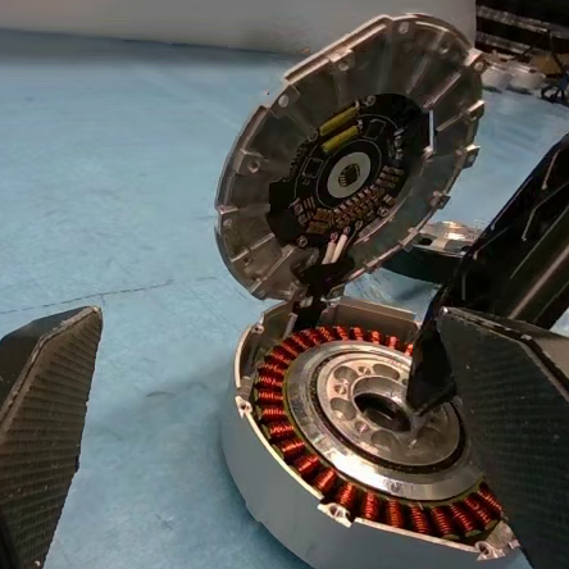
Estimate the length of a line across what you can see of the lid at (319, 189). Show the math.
Physical size ~ 9.3 cm
Endpoints: (238, 281), (459, 33)
Size in the image = sqrt((459 - 238)**2 + (281 - 33)**2) = 332 px
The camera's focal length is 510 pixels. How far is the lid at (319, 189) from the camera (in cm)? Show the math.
Distance from the camera = focal length * physical size / size in the image = 510 * 9.3 / 332 = 14.3 cm
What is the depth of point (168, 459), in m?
0.153
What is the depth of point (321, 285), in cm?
17.2
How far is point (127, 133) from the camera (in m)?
0.376
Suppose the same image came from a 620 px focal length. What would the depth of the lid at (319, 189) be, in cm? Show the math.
Distance from the camera = focal length * physical size / size in the image = 620 * 9.3 / 332 = 17.4 cm
